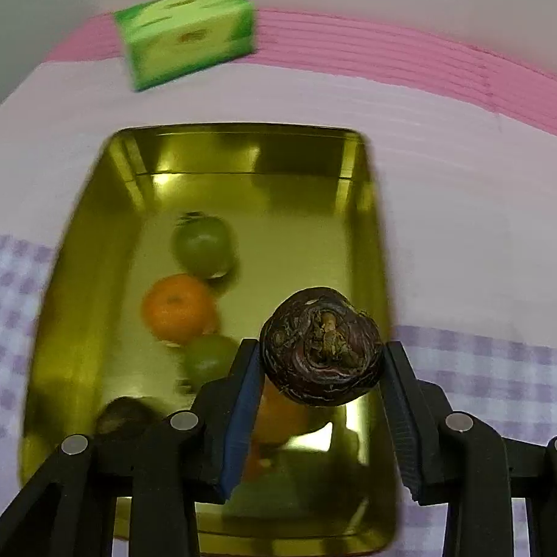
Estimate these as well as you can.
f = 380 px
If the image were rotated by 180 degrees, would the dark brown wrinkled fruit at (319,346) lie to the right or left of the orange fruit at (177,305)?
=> left
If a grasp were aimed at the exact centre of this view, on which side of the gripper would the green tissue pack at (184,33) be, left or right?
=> left
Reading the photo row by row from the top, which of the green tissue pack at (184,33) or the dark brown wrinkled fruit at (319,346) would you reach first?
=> the green tissue pack
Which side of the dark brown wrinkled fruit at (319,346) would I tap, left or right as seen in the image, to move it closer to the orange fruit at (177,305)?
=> right
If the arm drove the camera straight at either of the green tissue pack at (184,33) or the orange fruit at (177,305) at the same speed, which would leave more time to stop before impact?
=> the green tissue pack
